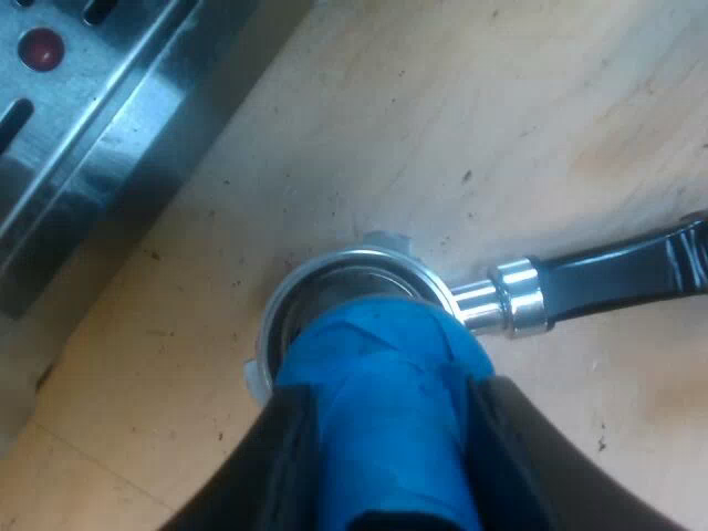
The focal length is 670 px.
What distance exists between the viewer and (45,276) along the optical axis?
168 mm

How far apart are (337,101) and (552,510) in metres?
0.179

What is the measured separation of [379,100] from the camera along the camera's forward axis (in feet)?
0.756

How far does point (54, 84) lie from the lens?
6.48 inches

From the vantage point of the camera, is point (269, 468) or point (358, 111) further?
point (358, 111)

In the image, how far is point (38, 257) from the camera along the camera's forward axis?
16.6 cm

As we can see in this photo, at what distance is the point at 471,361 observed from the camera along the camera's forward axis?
13.5cm

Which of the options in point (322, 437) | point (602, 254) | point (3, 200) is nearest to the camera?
point (322, 437)

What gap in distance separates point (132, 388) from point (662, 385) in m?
0.182

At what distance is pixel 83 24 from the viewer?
166 millimetres

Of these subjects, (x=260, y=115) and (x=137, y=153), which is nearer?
(x=137, y=153)

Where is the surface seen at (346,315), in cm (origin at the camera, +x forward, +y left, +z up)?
(14.0, 0.3, -0.7)

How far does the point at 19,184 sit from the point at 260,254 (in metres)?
0.079

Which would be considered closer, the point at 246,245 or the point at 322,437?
the point at 322,437

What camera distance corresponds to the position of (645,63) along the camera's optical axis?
0.243 m

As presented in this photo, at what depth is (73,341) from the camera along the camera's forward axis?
21.5cm

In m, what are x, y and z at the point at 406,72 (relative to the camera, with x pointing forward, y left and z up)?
(0.232, -0.015, 0.072)

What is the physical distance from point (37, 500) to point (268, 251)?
10.6cm

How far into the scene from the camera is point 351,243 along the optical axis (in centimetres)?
22.7

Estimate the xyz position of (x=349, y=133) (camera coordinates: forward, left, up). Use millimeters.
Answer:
(229, 5, 51)

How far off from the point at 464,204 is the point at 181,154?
3.80 inches

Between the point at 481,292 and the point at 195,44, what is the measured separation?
0.112 m

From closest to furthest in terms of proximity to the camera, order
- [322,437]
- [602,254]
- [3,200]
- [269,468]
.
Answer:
[269,468], [322,437], [3,200], [602,254]
